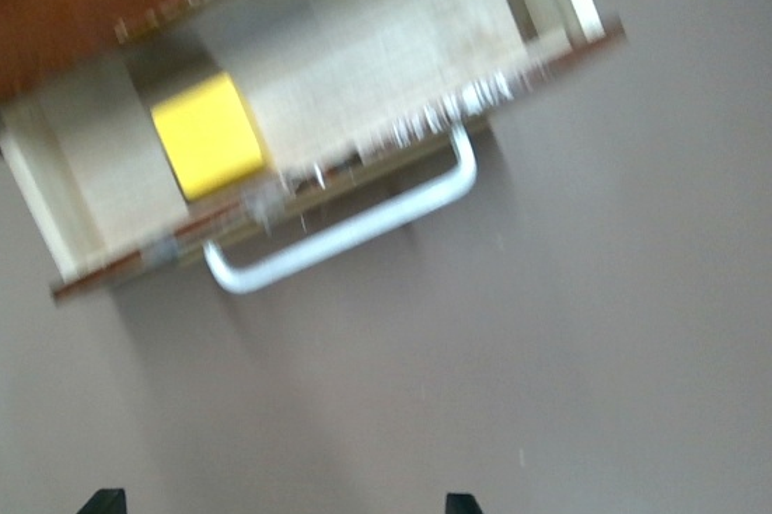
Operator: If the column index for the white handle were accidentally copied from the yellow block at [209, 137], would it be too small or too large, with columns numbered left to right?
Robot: too small
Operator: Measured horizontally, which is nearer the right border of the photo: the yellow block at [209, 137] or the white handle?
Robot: the white handle
